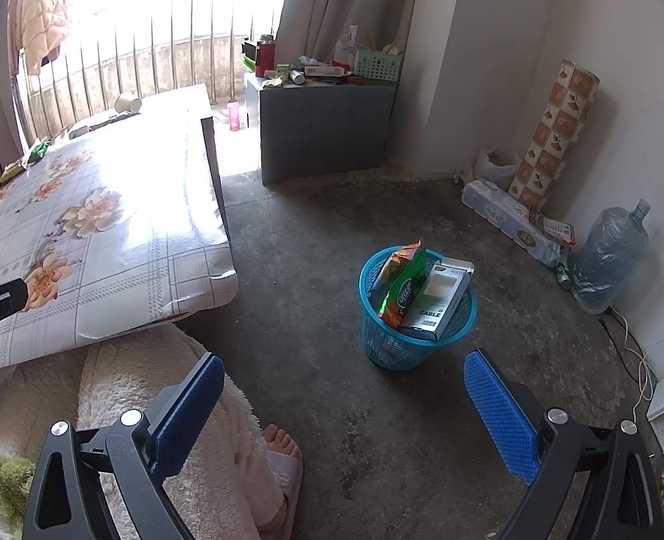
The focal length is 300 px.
Q: How distant is point x=233, y=117 from point x=381, y=80, in mm? A rough figure will do.
A: 949 mm
Q: Depth of point x=281, y=192 from the viewer, in mm? A rough figure will do.
A: 1147 mm
Q: Could you estimate how far point x=242, y=182 is from the camera, in mm? A rough figure will do.
A: 1185 mm
Q: Estimate the real-world distance between point x=242, y=182 and point x=287, y=249. In mm, please. A rough figure will do.
A: 456 mm
Q: From the camera, how far is point x=233, y=117, in mm? A rough figure will do.
A: 1555 mm
Q: How far is it from point x=331, y=294 over to point x=281, y=192, in mm? A rough figure will do.
A: 528 mm
